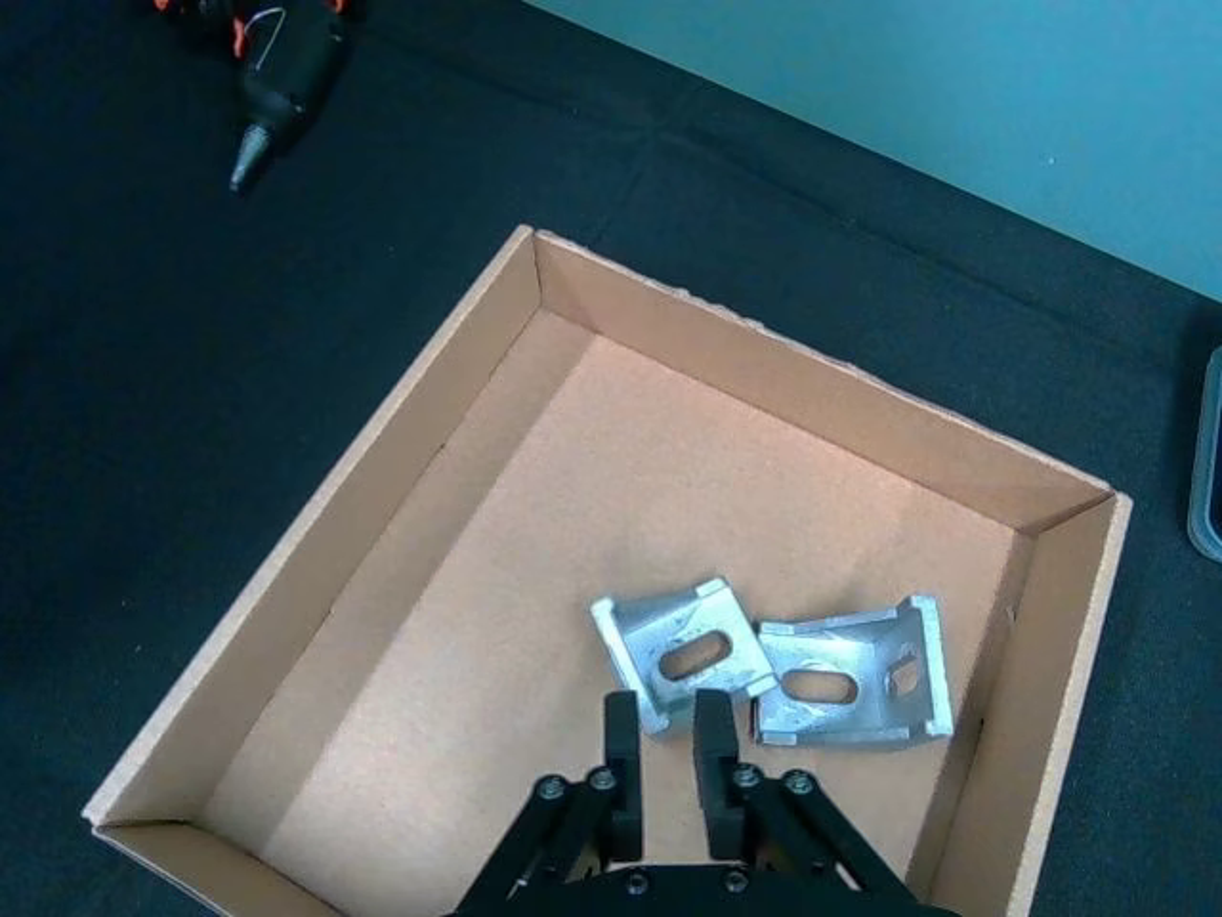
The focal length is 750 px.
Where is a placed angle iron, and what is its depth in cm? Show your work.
Location: (680, 656)
Opposite edges: (618, 674), (748, 618)
Span in pixels = √((748 - 618)² + (674 - 618)²) = 142 px
Physical span ≈ 4.2 cm
Distance from the camera = focal length · physical span / span in pixels = 750 · 4.2 / 142 = 22.2 cm
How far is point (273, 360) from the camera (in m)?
0.266
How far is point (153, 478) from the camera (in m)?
0.245
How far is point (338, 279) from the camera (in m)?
0.281
